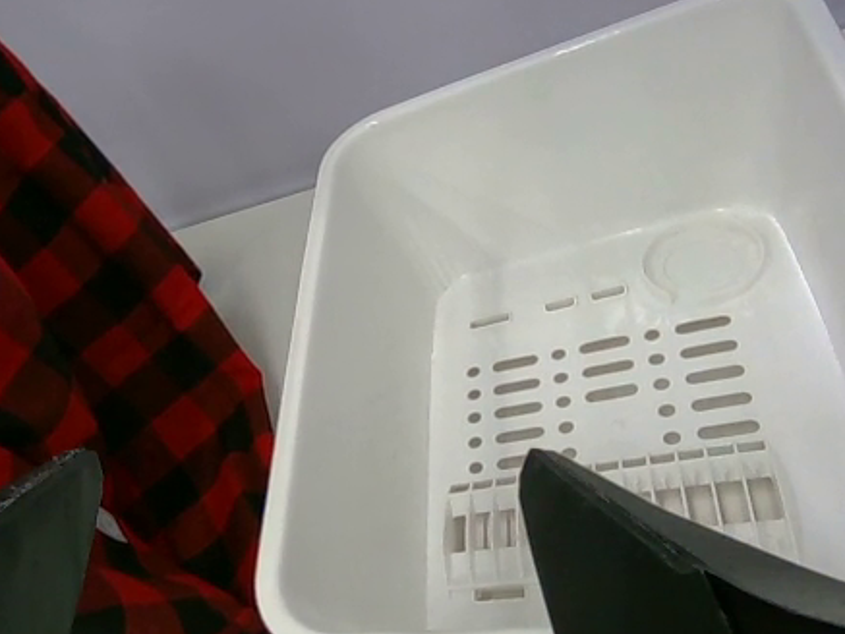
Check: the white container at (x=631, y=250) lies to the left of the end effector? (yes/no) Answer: No
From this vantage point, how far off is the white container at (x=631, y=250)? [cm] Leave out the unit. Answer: 51.2
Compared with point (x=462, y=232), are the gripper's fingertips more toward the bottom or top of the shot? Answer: Bottom
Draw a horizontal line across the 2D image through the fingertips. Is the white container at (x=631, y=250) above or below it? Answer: Above
